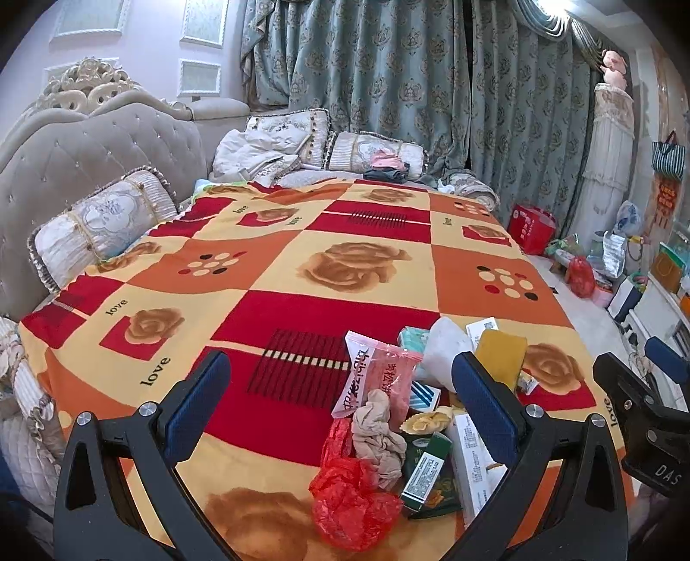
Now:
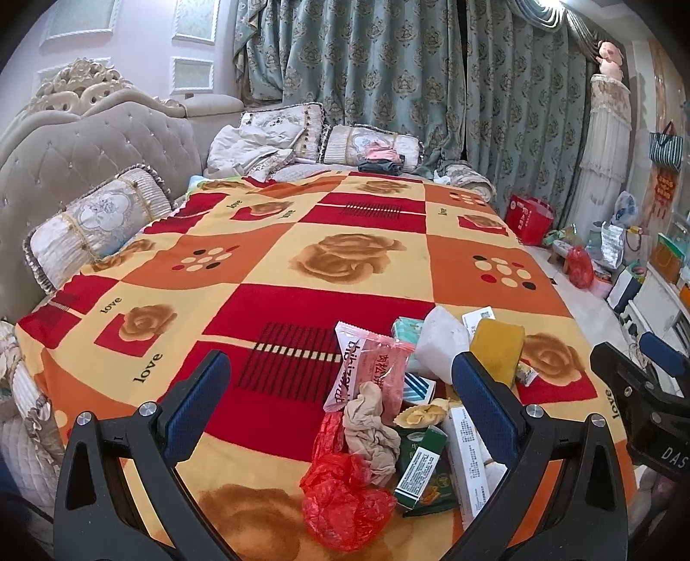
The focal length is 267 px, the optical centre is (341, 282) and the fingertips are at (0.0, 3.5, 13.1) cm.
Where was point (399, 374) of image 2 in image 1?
[407, 382]
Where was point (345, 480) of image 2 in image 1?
[354, 483]
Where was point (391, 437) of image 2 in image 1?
[398, 443]
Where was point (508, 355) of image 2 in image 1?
[510, 365]
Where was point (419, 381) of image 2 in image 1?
[425, 389]
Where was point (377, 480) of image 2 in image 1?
[384, 484]
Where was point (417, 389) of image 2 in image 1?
[422, 397]
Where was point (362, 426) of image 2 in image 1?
[370, 432]
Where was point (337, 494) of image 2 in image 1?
[347, 497]
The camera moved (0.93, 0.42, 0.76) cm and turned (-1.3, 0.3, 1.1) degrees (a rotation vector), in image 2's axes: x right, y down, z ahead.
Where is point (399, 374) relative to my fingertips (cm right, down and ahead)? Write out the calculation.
In image 1: (407, 382)
Lens distortion: small
Corrected for the turn = (407, 382) rotated by (1.3, -0.3, -1.1) degrees = (407, 374)
Parallax in x = 407 − 399 = 8 px, too small to triangulate
Estimated depth ≈ 23.3 cm
Right of the camera ≈ 5.4 cm
Down from the camera ≈ 8.6 cm
From the fingertips = (right, down, depth) − fingertips = (5.4, 8.6, 23.3) − (0.0, 3.5, 13.1) = (5.4, 5.1, 10.2) cm
Would closing now pinch that exact spot? no
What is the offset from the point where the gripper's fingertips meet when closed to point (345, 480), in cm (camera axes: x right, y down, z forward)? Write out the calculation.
In image 1: (354, 483)
Lens distortion: too large to triangulate
Estimated depth ≈ 15.1 cm
Right of the camera ≈ 0.3 cm
Down from the camera ≈ 14.1 cm
From the fingertips = (right, down, depth) − fingertips = (0.3, 14.1, 15.1) − (0.0, 3.5, 13.1) = (0.3, 10.6, 2.0) cm
Would closing now pinch that exact spot? no
